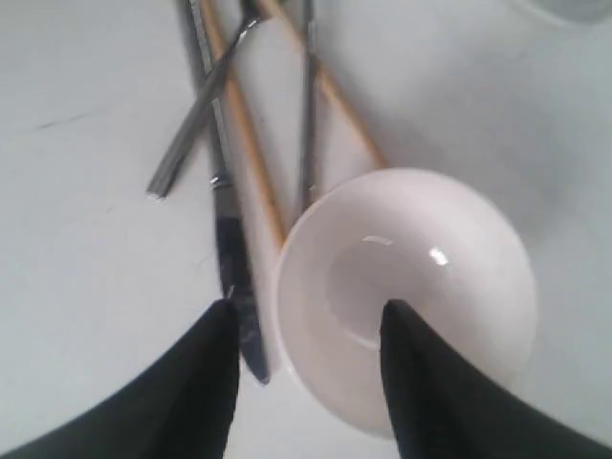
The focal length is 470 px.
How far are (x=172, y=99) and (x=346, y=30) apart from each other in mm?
98

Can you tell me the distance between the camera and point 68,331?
0.705ft

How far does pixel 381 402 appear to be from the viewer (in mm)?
201

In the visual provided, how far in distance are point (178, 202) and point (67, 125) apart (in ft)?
0.20

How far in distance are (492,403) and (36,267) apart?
20.6cm

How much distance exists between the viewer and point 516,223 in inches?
9.91

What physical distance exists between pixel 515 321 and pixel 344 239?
0.264 feet

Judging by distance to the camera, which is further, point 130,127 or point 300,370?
point 130,127

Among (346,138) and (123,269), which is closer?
(123,269)

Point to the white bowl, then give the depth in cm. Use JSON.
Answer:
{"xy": [411, 288], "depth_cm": 23.0}

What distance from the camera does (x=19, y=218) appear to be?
0.21 meters

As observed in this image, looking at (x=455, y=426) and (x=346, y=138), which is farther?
(x=346, y=138)

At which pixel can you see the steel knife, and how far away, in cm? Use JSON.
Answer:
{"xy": [234, 269], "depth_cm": 22.4}

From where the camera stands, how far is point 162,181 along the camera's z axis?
0.22m

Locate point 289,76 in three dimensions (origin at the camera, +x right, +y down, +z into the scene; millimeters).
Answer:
(-8, -68, 241)

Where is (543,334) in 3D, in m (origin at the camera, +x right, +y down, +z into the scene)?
(0.124, 0.065, 0.247)

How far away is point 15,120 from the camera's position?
218mm

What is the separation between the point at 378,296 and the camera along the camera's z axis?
228 millimetres

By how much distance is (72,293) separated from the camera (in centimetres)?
21.6
